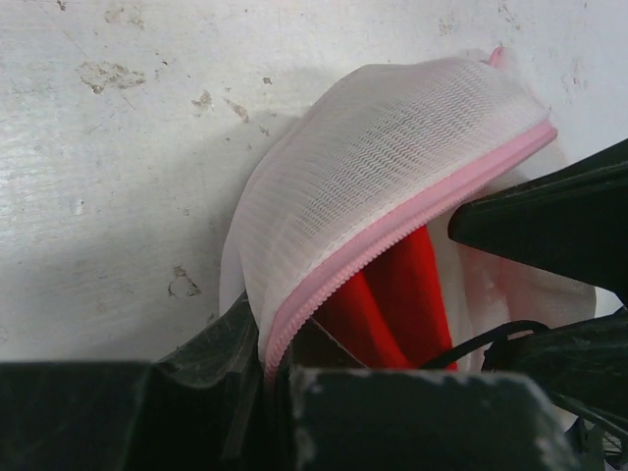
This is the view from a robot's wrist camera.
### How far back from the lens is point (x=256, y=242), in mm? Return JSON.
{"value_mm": 110}

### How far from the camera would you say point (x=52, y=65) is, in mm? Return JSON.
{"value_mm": 135}

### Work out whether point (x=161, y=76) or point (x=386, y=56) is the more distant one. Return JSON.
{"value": "point (x=386, y=56)"}

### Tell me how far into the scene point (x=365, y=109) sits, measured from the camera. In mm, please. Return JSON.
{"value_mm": 118}

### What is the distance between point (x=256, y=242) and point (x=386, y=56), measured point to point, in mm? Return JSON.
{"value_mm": 165}

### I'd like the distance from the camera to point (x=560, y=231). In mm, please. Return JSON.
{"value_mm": 157}

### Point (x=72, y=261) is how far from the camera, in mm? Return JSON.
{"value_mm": 138}

